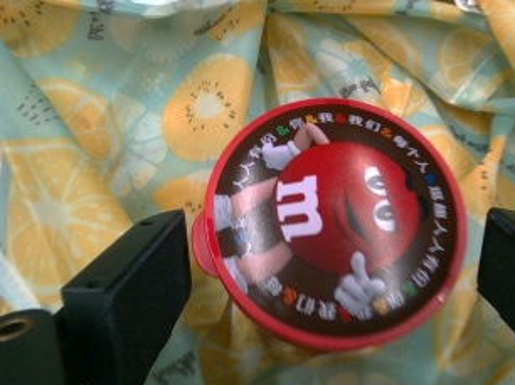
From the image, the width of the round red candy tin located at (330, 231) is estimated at 7.4 cm.
